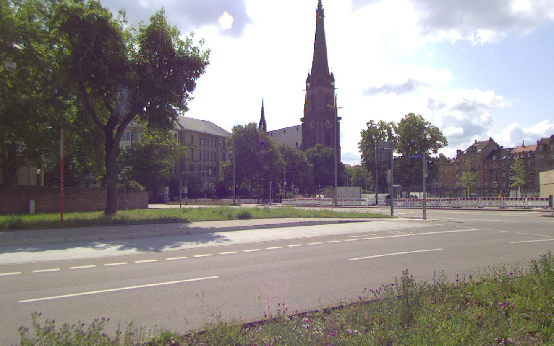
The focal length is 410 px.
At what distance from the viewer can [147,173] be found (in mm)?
58224

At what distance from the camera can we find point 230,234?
1395cm

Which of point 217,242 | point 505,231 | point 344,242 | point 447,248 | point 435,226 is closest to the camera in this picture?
point 447,248

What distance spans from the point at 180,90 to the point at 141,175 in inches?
1603

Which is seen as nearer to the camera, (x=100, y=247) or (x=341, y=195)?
(x=100, y=247)

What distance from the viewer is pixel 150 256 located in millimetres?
9581

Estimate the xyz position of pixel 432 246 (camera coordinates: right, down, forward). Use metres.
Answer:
(3.74, 1.72, 10.00)

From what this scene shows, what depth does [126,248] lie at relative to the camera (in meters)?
11.0

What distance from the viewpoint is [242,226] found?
16.0 metres

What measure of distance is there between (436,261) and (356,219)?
10.8m

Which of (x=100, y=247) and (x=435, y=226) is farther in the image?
(x=435, y=226)

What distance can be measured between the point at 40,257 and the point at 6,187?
27875 millimetres

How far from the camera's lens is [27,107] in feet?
93.8

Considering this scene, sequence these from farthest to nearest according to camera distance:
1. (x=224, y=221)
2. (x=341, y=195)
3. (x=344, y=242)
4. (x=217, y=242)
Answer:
(x=341, y=195), (x=224, y=221), (x=217, y=242), (x=344, y=242)

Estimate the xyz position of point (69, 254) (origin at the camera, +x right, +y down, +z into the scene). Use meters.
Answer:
(-5.26, 2.00, 10.36)

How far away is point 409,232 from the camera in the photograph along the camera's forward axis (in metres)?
13.6

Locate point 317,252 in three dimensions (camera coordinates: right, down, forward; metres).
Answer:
(0.90, 1.73, 9.28)

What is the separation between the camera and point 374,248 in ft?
32.1

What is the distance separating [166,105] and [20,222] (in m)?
8.66

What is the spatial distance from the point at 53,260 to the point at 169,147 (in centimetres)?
5732

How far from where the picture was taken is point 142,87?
19.5m

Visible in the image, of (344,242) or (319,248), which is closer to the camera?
(319,248)

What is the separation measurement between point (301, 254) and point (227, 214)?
402 inches
